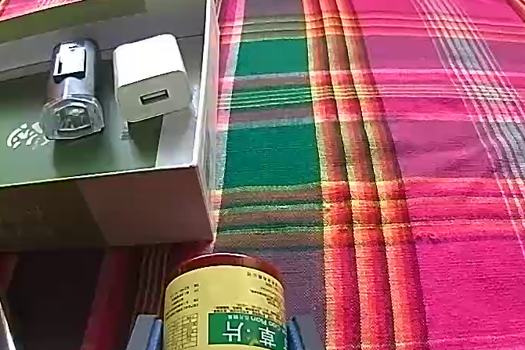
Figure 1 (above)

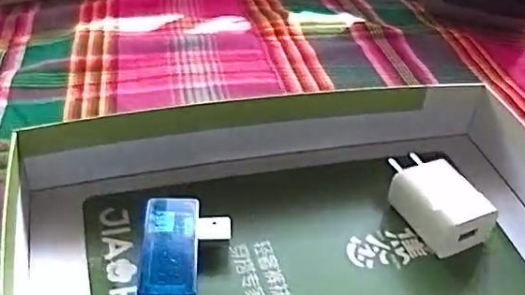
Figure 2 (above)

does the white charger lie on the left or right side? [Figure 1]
left
